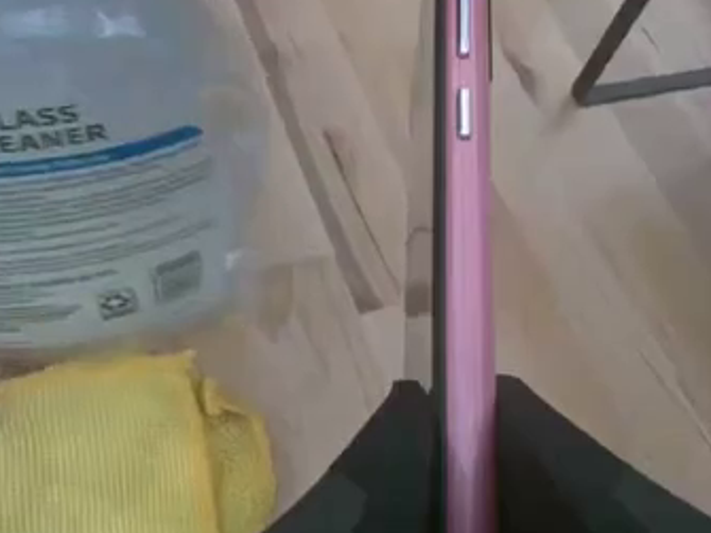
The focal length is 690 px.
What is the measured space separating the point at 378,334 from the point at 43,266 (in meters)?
0.13

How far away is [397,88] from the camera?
0.35 metres

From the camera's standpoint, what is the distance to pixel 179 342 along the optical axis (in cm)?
26.6

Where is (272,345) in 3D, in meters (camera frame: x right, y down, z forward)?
(-0.032, 0.031, 0.271)

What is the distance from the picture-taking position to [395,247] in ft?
0.99

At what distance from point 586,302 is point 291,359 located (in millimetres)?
135

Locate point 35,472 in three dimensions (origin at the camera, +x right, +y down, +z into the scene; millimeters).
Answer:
(-98, 63, 213)

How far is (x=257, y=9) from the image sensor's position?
36.2cm

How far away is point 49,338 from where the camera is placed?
238 millimetres

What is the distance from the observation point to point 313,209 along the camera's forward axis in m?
0.30

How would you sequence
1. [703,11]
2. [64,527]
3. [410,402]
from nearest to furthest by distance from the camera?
[410,402]
[64,527]
[703,11]

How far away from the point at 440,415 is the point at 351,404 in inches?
7.06

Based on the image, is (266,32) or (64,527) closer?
(64,527)

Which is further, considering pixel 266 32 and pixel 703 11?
pixel 703 11

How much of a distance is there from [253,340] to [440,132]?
0.582 ft

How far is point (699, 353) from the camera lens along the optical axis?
30.2 cm

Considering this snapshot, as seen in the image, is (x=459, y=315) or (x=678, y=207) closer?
(x=459, y=315)

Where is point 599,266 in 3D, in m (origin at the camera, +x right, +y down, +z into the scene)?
(0.114, 0.000, 0.316)

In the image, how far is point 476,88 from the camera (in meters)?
0.11

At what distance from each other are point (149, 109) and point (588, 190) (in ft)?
0.72

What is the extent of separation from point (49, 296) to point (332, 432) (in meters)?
0.11

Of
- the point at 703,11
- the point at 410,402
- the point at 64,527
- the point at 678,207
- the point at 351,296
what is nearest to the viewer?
the point at 410,402

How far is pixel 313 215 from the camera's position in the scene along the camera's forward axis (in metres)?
0.30
